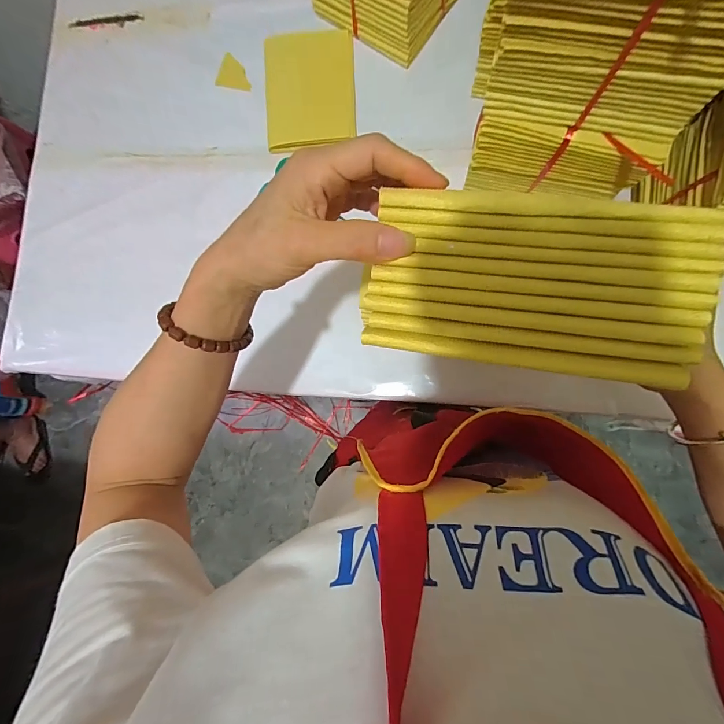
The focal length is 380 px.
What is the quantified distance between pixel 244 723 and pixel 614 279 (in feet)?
0.80

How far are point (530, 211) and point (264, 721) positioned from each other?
244 mm

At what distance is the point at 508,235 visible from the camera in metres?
0.19

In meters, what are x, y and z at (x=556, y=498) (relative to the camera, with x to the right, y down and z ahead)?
(0.105, 0.074, 0.205)

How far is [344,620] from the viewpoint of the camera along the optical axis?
0.17 metres

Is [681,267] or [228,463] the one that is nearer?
[681,267]

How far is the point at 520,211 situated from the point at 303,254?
10.9 cm

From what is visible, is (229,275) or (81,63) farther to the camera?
(81,63)

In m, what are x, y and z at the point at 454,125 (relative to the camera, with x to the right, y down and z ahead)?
(0.142, -0.361, 0.579)

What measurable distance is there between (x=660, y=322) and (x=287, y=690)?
22.8cm

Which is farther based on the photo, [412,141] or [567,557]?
[412,141]

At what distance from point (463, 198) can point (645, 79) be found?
22.5cm

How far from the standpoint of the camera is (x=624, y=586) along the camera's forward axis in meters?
0.17

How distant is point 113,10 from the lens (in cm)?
58.3

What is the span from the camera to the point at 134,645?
172 millimetres

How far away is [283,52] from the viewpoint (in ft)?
1.72

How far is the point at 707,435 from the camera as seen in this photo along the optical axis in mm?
258

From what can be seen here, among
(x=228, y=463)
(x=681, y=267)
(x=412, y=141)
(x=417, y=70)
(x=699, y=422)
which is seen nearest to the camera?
(x=681, y=267)

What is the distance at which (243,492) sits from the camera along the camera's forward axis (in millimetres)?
1401

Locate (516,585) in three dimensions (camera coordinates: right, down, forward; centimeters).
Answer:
(7.1, 10.3, 17.4)

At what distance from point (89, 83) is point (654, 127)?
0.72 m

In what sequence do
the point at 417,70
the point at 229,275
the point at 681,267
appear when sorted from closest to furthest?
the point at 681,267, the point at 229,275, the point at 417,70

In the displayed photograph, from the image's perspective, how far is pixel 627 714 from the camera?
13.5 centimetres
